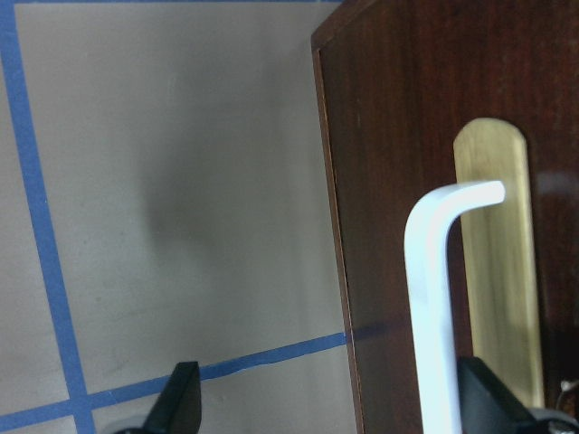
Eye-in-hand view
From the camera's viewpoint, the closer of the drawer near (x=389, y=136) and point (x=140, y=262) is the drawer near (x=389, y=136).
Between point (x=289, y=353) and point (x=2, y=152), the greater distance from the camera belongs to point (x=289, y=353).
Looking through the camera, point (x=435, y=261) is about 13 cm away.
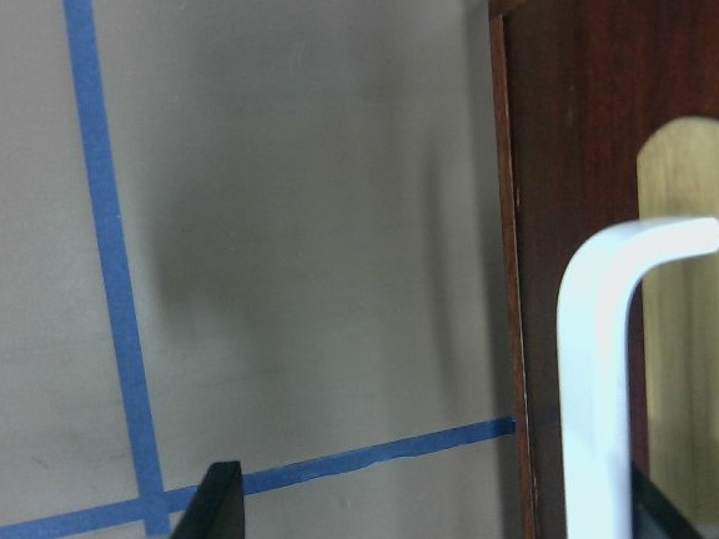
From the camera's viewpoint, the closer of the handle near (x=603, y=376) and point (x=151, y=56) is the handle near (x=603, y=376).
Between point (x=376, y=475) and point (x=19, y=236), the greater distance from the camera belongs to point (x=376, y=475).
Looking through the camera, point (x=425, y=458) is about 29 cm away.
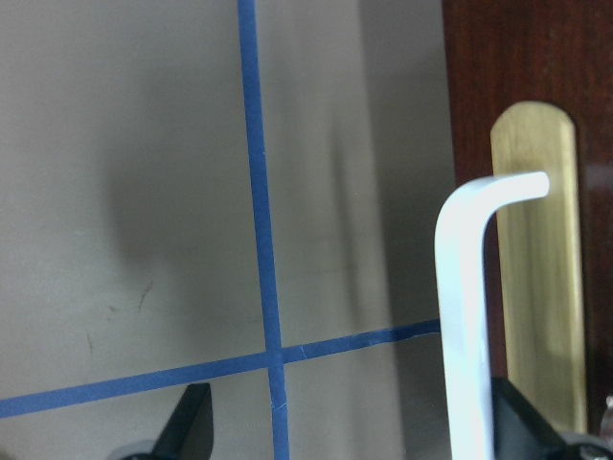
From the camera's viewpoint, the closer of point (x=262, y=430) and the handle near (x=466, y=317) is the handle near (x=466, y=317).
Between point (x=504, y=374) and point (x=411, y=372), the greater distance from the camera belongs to point (x=411, y=372).
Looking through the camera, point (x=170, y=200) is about 25 cm away.
